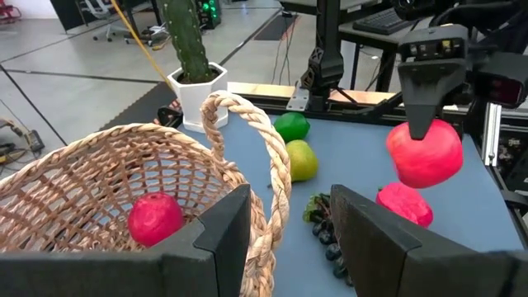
1. How far ahead of your fingertips is the red pepper-like fruit near 427,159, counting only the way the gripper faces in centimetres? Just the number.
14.8
2. Sideways, where's the red pepper-like fruit near 427,159 compared to the fingertips in centimetres?
right by 14.9
